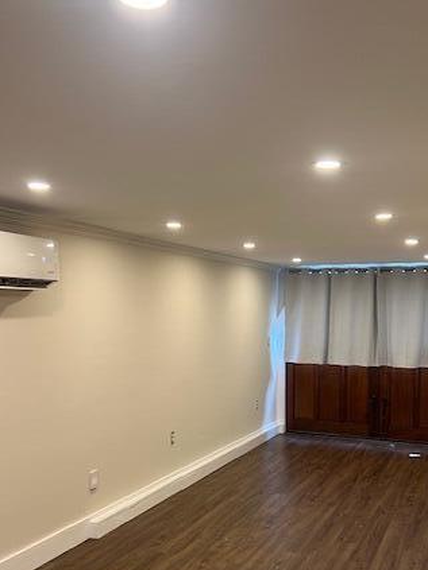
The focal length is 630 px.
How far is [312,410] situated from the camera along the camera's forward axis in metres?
8.19

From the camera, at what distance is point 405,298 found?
7.58 meters

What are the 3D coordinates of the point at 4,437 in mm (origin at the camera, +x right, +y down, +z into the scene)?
(-1252, 915, 3735)

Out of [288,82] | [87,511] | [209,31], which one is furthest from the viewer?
[87,511]

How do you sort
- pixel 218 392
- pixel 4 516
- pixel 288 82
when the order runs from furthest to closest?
pixel 218 392 → pixel 4 516 → pixel 288 82

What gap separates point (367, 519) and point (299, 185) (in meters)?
3.19

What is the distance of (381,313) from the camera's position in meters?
7.76

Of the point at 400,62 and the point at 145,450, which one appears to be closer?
the point at 400,62

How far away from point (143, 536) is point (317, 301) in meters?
4.34

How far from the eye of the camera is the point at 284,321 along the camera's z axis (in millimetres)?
8330

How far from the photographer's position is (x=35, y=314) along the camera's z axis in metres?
4.02

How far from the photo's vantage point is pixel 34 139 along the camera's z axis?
2254 mm

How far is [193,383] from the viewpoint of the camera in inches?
238

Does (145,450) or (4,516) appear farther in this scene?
(145,450)

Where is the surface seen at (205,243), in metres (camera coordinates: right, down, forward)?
(-0.07, -0.35, 5.42)

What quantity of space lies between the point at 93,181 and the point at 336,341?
5549 mm

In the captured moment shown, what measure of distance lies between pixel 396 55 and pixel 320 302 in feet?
21.9

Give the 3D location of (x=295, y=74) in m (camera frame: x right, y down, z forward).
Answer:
(0.20, -0.51, 1.58)

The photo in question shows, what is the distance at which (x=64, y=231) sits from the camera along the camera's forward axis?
14.1 ft

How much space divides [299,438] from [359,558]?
385cm

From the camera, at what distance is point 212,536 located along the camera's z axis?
4504 millimetres

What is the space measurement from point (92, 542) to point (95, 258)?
2.04 metres

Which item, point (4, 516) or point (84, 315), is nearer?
point (4, 516)
